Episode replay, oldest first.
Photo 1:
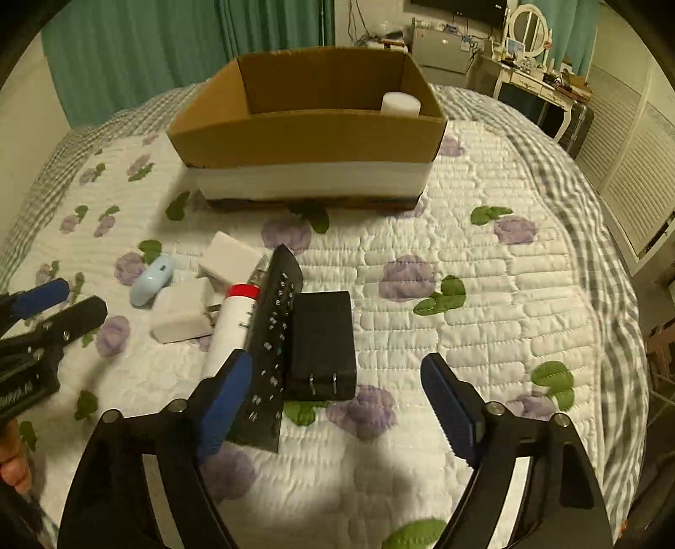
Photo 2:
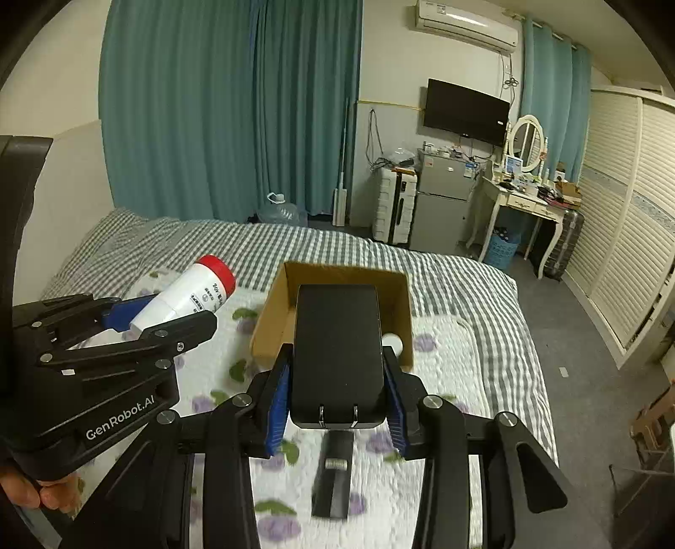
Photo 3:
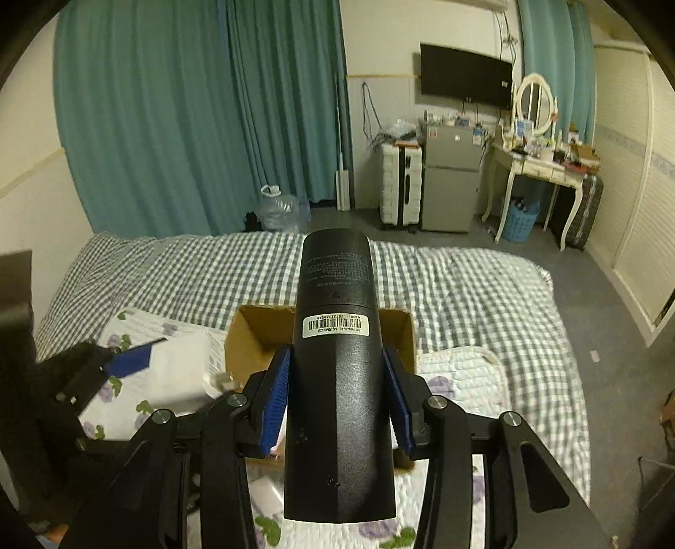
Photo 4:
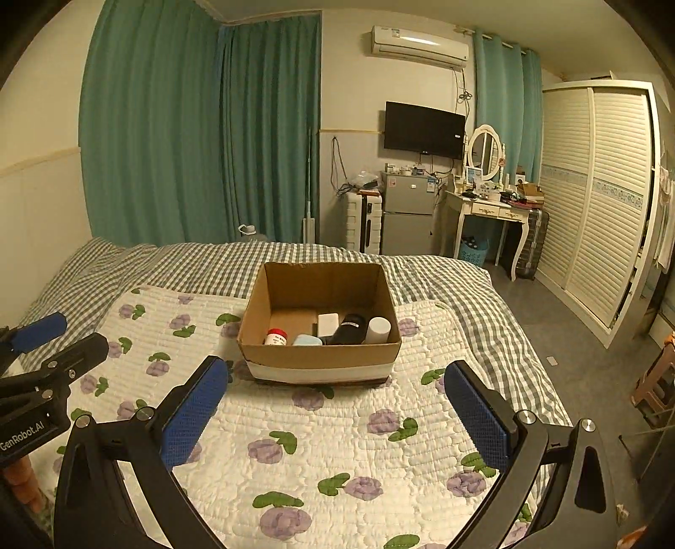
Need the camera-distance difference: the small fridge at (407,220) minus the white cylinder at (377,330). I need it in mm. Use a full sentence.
The extra depth of the small fridge at (407,220) over the white cylinder at (377,330) is 1601 millimeters.
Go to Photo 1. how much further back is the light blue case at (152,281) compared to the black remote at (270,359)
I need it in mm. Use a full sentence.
Measured from the camera, the light blue case at (152,281) sits behind the black remote at (270,359) by 46 millimeters.
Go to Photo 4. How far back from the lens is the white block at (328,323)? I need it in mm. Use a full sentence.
The white block at (328,323) is at a depth of 467 millimeters.
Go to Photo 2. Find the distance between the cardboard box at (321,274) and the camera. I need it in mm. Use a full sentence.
The camera sees the cardboard box at (321,274) at a depth of 457 millimeters.
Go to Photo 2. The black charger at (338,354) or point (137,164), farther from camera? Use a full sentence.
Out of the black charger at (338,354) and point (137,164), the one further from the camera is point (137,164).
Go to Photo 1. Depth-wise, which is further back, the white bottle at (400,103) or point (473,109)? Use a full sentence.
Of the white bottle at (400,103) and point (473,109), the camera is farther from point (473,109).
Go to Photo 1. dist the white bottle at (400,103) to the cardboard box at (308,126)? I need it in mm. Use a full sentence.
The estimated distance from the cardboard box at (308,126) to the white bottle at (400,103) is 82 millimeters.
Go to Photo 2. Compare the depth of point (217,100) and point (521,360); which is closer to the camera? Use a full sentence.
In the comparison between point (217,100) and point (521,360), the closer to the camera is point (521,360).
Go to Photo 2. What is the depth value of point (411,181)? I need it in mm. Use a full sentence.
By my estimate, point (411,181) is 1713 millimeters from the camera.
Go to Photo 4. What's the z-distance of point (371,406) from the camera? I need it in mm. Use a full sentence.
The distance between the camera and point (371,406) comes out to 346 millimeters.
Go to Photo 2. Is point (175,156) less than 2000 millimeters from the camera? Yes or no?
yes
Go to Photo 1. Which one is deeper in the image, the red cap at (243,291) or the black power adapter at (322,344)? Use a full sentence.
Ranking the black power adapter at (322,344) and the red cap at (243,291) by depth, the farther comes out as the red cap.
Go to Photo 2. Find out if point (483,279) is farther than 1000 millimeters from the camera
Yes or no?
no
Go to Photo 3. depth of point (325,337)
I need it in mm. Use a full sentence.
The z-distance from the camera to point (325,337) is 105 millimeters.
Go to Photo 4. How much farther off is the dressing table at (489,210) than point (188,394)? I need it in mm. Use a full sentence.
Measured from the camera, the dressing table at (489,210) sits behind point (188,394) by 1705 millimeters.
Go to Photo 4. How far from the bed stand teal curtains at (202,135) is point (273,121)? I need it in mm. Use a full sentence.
The distance of point (273,121) from the bed stand teal curtains at (202,135) is about 653 millimeters.
